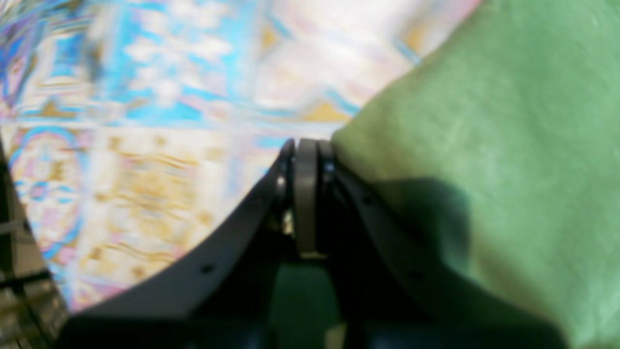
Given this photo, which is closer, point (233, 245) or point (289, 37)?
point (233, 245)

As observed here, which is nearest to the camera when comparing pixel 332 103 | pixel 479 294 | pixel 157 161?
pixel 479 294

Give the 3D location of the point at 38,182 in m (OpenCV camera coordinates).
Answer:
(-0.173, 0.005, 0.167)

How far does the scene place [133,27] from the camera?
149 millimetres

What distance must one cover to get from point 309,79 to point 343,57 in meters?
0.018

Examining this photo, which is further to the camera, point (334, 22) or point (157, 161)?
point (157, 161)

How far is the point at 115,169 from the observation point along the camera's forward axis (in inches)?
5.90

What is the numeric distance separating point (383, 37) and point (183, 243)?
13.7 cm

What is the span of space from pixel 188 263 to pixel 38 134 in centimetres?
18.8

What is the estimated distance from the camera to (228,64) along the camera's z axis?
0.434ft

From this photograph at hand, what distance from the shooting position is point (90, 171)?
15.5 centimetres

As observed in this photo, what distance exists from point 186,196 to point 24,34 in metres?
0.167

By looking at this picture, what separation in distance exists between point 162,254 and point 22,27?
184 mm

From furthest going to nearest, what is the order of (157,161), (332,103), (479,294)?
(157,161) > (332,103) > (479,294)

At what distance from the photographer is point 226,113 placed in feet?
0.435

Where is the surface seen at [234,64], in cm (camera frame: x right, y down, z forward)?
(-3.8, -5.5, 13.1)

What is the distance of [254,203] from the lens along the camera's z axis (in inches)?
3.25

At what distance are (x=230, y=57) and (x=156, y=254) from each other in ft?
0.361

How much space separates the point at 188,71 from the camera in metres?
0.139

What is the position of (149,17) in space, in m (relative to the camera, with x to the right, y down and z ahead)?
(-0.089, -0.088, 0.147)

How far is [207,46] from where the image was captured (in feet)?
0.446

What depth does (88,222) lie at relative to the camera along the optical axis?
15.4 centimetres
